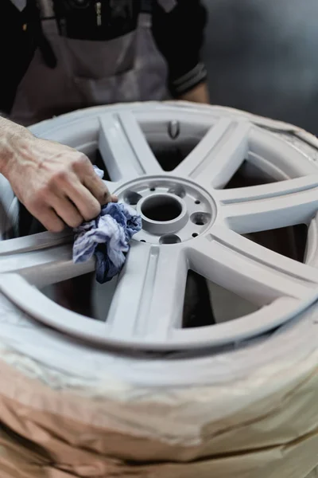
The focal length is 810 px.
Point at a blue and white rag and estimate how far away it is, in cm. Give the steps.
Location: (106, 238)
Edge pixels: (96, 280), (119, 202)
Size in the image = sqrt((119 - 96)^2 + (280 - 202)^2) = 81 px
Physical size ≈ 12.0 cm
Distance from the camera = focal length * physical size / size in the image = 810 * 12.0 / 81 = 120.0 cm
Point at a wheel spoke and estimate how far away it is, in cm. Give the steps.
Location: (149, 293)
Edge pixels: (126, 338), (169, 245)
Size in the image = sqrt((169 - 126)^2 + (338 - 245)^2) = 102 px
Physical size ≈ 14.8 cm
Distance from the camera = focal length * physical size / size in the image = 810 * 14.8 / 102 = 117.5 cm
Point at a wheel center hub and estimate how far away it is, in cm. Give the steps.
Location: (168, 209)
Edge pixels: (117, 194), (213, 220)
Size in the image = sqrt((213 - 117)^2 + (220 - 194)^2) = 99 px
Physical size ≈ 16.7 cm
Distance from the camera = focal length * physical size / size in the image = 810 * 16.7 / 99 = 136.6 cm
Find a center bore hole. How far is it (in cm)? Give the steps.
Location: (161, 208)
Edge pixels: (141, 208), (181, 209)
Size in the image = sqrt((181 - 141)^2 + (209 - 208)^2) = 40 px
Physical size ≈ 6.8 cm
Distance from the camera = focal length * physical size / size in the image = 810 * 6.8 / 40 = 137.7 cm
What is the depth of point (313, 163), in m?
1.394
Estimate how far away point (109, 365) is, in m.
1.063
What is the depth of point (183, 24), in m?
1.741
